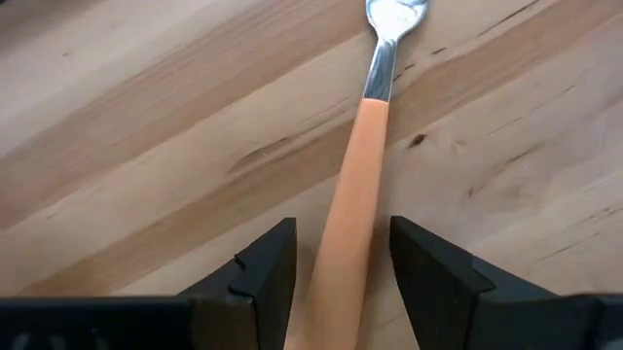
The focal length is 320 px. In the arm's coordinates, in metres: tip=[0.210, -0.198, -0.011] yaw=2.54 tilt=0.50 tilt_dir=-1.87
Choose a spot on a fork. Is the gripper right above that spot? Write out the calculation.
Fork: at (355, 194)
Spot straight below the gripper: (347, 229)
Error right in the picture ≈ 0.003 m
Error up in the picture ≈ 0.012 m
Picture right, in the arm's axes = (cos(yaw), sin(yaw)) = (cos(2.54), sin(2.54)) = (-0.824, 0.566)
Picture up, in the arm's axes = (-sin(yaw), cos(yaw)) = (-0.566, -0.824)
Move = error right × picture right + error up × picture up = 0.003 × (-0.824, 0.566) + 0.012 × (-0.566, -0.824) = (-0.009, -0.008) m
Target = tip + move = (0.210, -0.198) + (-0.009, -0.008) = (0.201, -0.206) m
Length of the move = √((-0.009)² + (-0.008)²) = 0.012 m
Lined up (within 0.02 m)? 0.012 < 0.02, so yes
